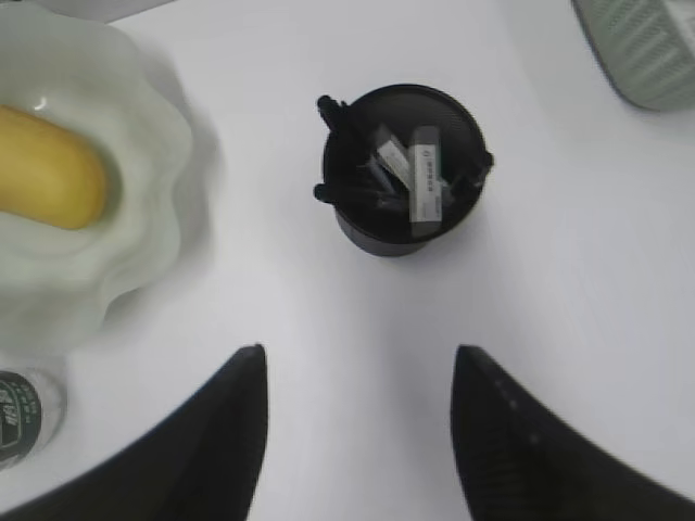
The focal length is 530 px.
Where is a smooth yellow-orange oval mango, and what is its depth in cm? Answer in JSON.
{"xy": [51, 170], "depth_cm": 32.3}
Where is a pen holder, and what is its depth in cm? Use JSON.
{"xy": [402, 107], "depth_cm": 27.5}
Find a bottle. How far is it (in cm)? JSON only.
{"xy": [33, 402], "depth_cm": 32.6}
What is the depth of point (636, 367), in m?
0.356
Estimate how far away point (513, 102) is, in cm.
37.6
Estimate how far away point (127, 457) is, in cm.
7.6
